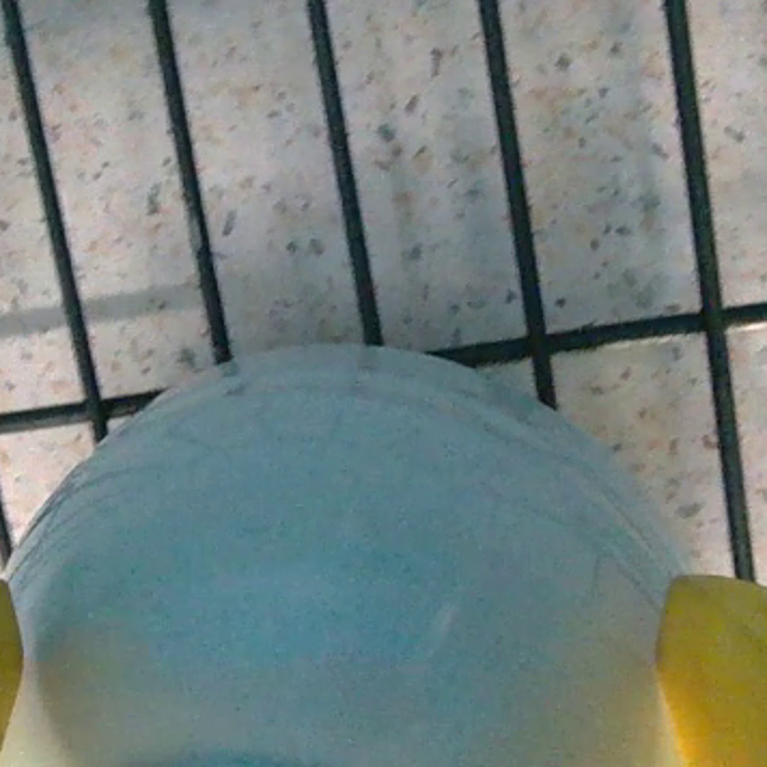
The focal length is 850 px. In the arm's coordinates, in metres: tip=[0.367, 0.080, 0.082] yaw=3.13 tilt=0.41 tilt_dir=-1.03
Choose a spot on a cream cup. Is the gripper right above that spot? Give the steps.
Cream cup: pixel (322, 496)
Spot straight below the gripper: (336, 621)
Error right in the image ≈ -0.003 m
Error up in the image ≈ 0.012 m
Image right, in the arm's axes = (cos(yaw), sin(yaw)) = (cos(3.13), sin(3.13)) = (-1.000, 0.012)
Image up, in the arm's axes = (-sin(yaw), cos(yaw)) = (-0.012, -1.000)
Move = error right × image right + error up × image up = -0.003 × (-1.000, 0.012) + 0.012 × (-0.012, -1.000) = (0.003, -0.012) m
Goal = tip + move = (0.367, 0.080) + (0.003, -0.012) = (0.370, 0.068) m
Distance to move = √(0.003² + (-0.012)²) = 0.012 m
Lined up (within 0.02 m)? 0.012 < 0.02, so yes
